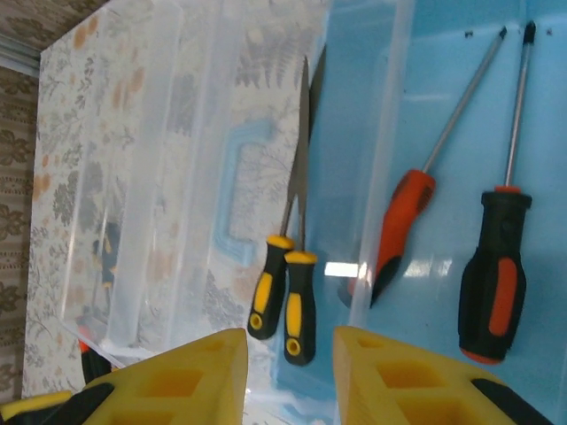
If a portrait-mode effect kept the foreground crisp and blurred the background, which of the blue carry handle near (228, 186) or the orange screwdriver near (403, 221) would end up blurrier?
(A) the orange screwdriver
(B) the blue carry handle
(B) the blue carry handle
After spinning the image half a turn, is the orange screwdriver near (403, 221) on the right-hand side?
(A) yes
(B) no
(B) no
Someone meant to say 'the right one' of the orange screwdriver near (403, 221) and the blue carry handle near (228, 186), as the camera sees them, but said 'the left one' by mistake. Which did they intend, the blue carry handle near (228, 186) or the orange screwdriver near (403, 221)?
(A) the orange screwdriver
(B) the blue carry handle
(A) the orange screwdriver
